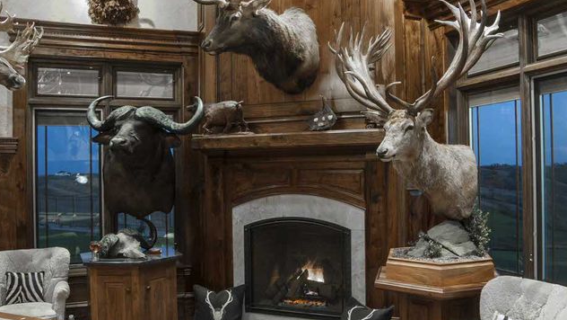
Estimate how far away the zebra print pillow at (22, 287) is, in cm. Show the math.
Endpoints: (5, 287), (45, 287)
Real span ≈ 34.4 cm
Span in pixels = 45 - 5 = 40 px
Focal length ≈ 510 px
Depth = focal length · real span / span in pixels = 510 · 34.4 / 40 = 438.6 cm
